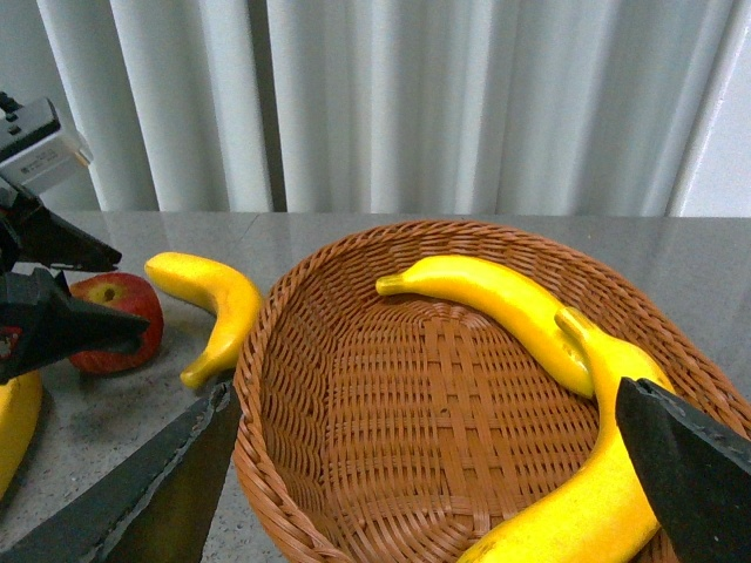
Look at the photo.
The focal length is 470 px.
**Question:** How far would the fingers have to move in a straight line to touch the woven basket at x=403, y=427 (inches)? Reply in plain English.
**Answer:** From the fingertips, the distance to the woven basket at x=403, y=427 comes to 7.5 inches.

**Question:** Check the distance from my fingertips to the yellow banana at x=204, y=282. [inches] Reply in plain English.
**Answer:** From the fingertips, the distance to the yellow banana at x=204, y=282 comes to 12.7 inches.

